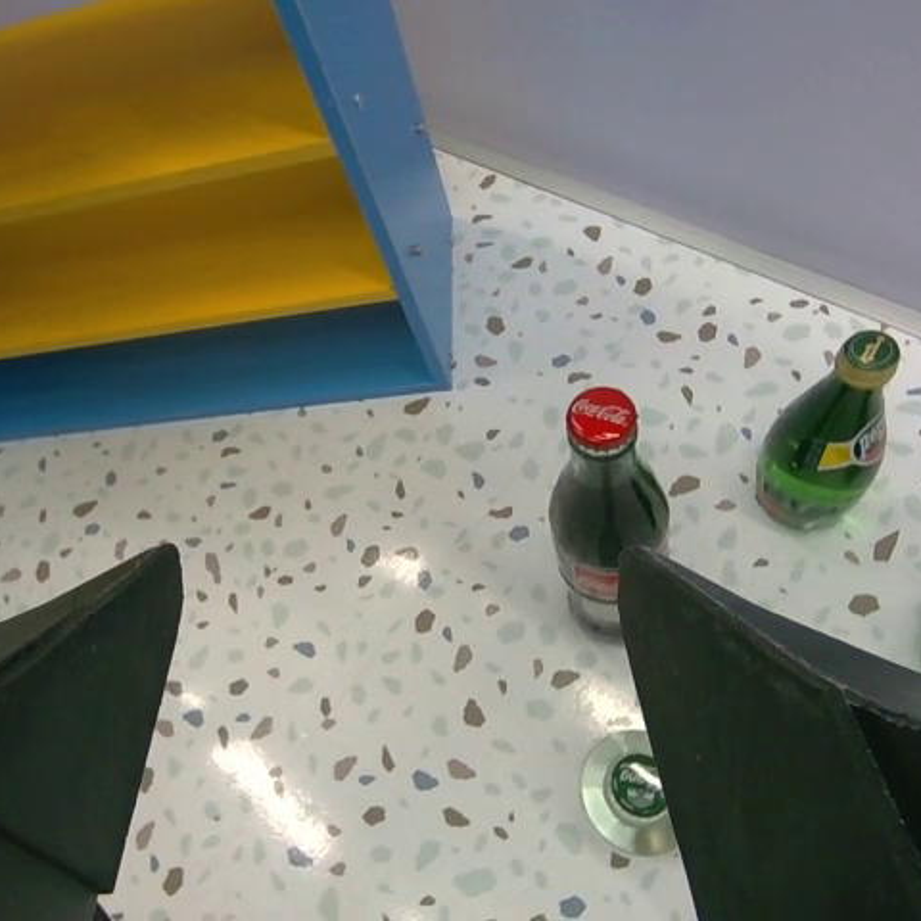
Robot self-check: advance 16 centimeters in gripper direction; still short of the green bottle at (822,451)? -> Yep
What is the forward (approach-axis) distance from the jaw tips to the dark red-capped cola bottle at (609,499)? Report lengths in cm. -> 12.7 centimeters
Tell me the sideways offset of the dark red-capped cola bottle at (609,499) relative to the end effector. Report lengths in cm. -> 9.3 centimeters right
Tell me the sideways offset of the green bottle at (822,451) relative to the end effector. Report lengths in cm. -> 24.4 centimeters right
